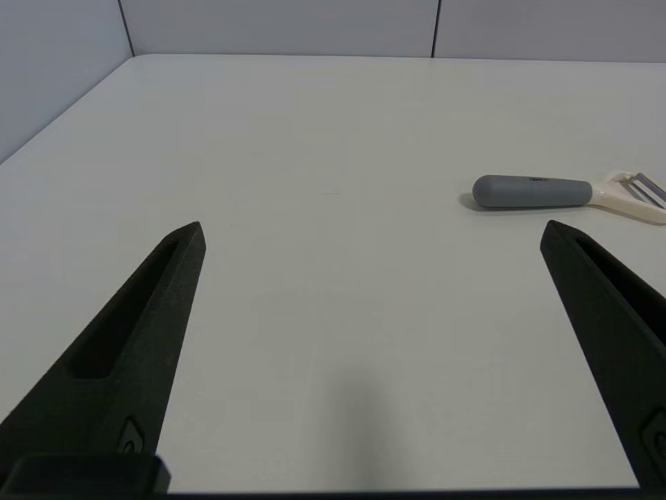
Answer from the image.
**Question:** depth of the peeler at <578, 196>
**Answer:** About 32.2 centimeters

**Question:** Looking at this photo, is pixel <181, 360> or pixel <585, 442> farther from where the picture was taken?
**Answer:** Pixel <181, 360>

**Question:** When you look at this picture and think about how far things are from the camera, which would you say is nearer, pixel <406, 207> or pixel <102, 140>?
**Answer:** Pixel <406, 207>

**Question:** Camera distance of pixel <621, 117>?
**Answer:** About 46.0 centimeters

**Question:** Please report the distance between the lens and pixel <120, 238>.
**Answer:** About 30.8 centimeters

